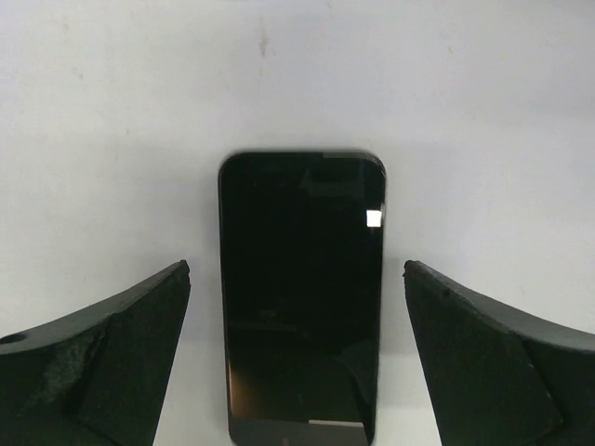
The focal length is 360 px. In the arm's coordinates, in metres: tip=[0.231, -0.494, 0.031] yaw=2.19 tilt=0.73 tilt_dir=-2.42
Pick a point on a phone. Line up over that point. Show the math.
Phone: pixel (302, 213)
Going straight down, the gripper lands at: (298, 263)
Gap right in the picture ≈ 0.002 m
Gap up in the picture ≈ 0.022 m
Picture right, in the arm's axes = (cos(yaw), sin(yaw)) = (cos(2.19), sin(2.19)) = (-0.580, 0.814)
Picture up, in the arm's axes = (-sin(yaw), cos(yaw)) = (-0.814, -0.580)
Move = gap right · picture right + gap up · picture up = 0.002 · (-0.580, 0.814) + 0.022 · (-0.814, -0.580) = (-0.019, -0.011) m
Goal = tip + move = (0.231, -0.494) + (-0.019, -0.011) = (0.212, -0.505) m
Length of the move = √((-0.019)² + (-0.011)²) = 0.022 m
Lined up before moving (within 0.02 m)? 0.022 ≥ 0.02, so no
